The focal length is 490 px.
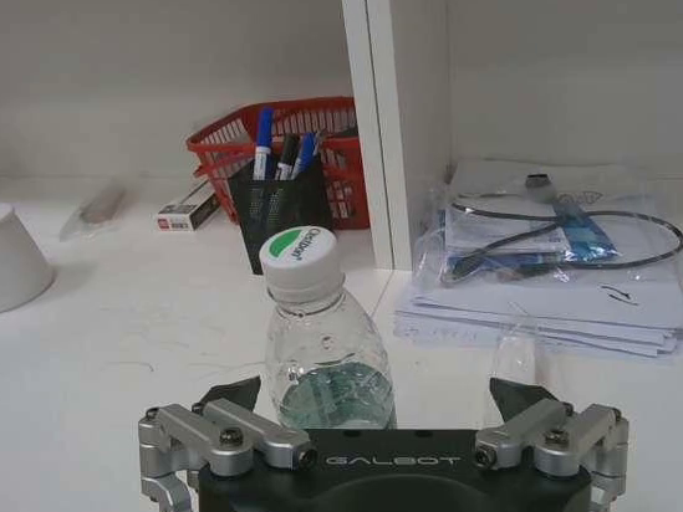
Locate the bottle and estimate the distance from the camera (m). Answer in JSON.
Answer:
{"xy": [327, 346], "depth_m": 0.205}

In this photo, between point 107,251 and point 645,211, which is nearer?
point 645,211

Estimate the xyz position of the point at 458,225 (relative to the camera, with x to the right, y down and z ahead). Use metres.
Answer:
(0.112, -0.029, 0.464)

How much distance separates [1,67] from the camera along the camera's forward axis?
85.6 cm

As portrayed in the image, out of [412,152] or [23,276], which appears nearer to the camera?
[412,152]

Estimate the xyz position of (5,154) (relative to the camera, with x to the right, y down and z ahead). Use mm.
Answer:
(-660, -199, 972)

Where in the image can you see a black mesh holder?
[281, 179]

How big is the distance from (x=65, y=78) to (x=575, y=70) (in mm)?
775

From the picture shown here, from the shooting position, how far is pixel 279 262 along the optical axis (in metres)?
0.189

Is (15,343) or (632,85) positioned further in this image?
(632,85)

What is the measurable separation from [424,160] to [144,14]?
1.597ft

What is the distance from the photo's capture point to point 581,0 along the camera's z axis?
1.727 feet

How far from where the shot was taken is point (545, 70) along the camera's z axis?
1.881 ft

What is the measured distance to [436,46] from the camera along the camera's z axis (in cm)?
53.0

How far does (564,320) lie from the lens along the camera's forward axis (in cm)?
38.4

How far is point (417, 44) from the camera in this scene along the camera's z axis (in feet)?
1.488

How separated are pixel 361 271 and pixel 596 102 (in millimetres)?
350

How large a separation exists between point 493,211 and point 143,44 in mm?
583

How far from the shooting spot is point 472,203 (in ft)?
1.592
